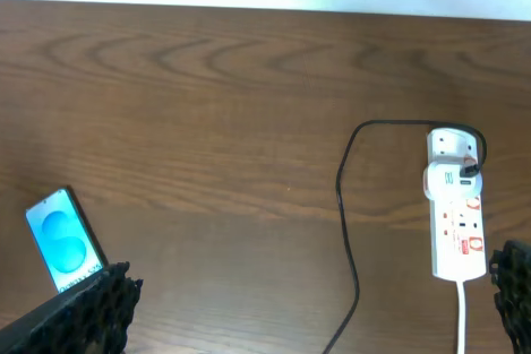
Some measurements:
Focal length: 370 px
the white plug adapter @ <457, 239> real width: 6.7 cm
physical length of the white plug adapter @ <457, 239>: 20.3 cm
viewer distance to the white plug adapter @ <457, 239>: 47.9 cm
